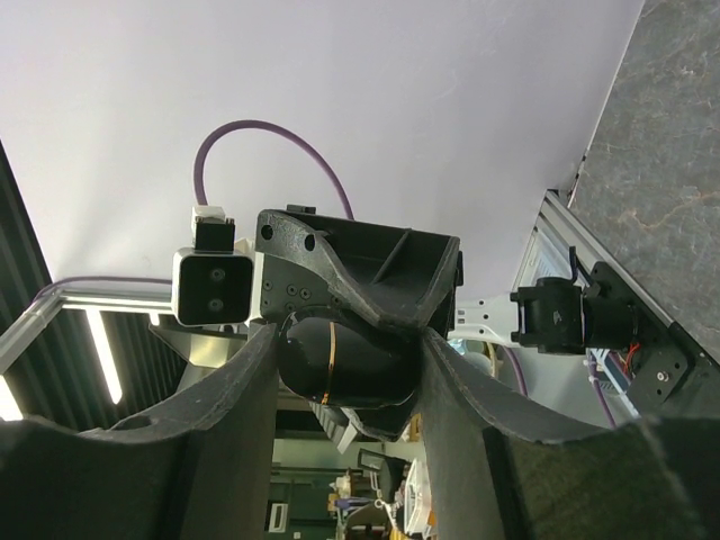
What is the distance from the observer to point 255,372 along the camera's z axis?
100 millimetres

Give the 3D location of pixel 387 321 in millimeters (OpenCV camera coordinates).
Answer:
(9, 16, 136)

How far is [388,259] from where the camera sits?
188mm

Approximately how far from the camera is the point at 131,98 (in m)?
0.68

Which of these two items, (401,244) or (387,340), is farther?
(401,244)

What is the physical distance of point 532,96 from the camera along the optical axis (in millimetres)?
689

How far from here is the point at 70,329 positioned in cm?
293.5

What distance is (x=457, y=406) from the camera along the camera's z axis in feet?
0.28

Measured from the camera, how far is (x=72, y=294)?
2.833 feet

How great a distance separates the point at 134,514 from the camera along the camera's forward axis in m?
0.05

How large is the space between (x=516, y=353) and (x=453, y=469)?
825mm

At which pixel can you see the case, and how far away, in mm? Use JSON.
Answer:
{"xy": [339, 358], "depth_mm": 127}

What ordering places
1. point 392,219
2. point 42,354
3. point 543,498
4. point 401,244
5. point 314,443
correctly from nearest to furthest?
point 543,498 < point 401,244 < point 392,219 < point 42,354 < point 314,443

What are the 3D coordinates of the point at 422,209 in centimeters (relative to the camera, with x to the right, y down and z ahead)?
(11.7, -11.0, 79.6)

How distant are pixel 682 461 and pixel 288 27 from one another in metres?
0.71

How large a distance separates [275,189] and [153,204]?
22.0cm

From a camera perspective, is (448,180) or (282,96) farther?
(448,180)

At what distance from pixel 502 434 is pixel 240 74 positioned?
70.8 centimetres
